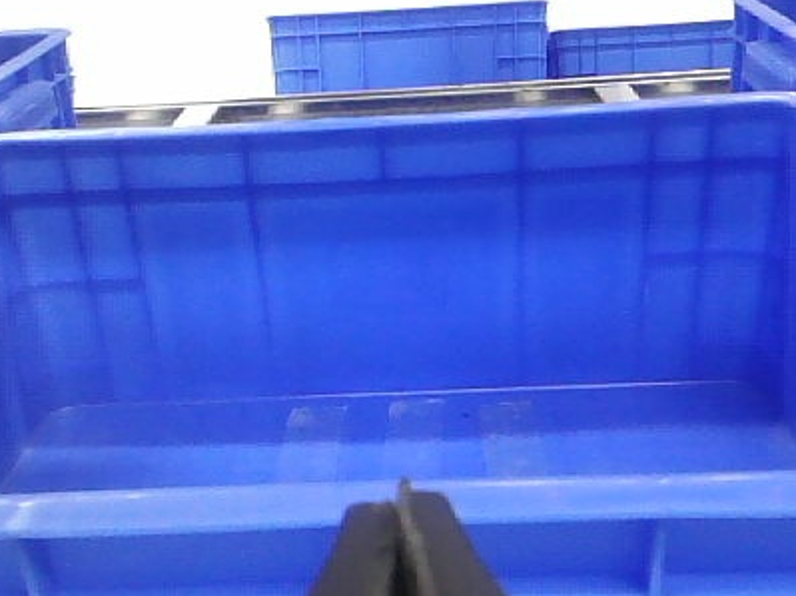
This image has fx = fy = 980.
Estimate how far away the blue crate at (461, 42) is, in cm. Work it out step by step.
True span: about 41.6 cm
Edges: (274, 56), (546, 39)
Span in the image = sqrt((546 - 274)^2 + (56 - 39)^2) = 273 px
Depth = focal length * true span / span in the image = 980 * 41.6 / 273 = 149.3 cm
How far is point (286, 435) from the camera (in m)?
0.52
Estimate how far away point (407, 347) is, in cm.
53.9
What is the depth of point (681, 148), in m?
0.49
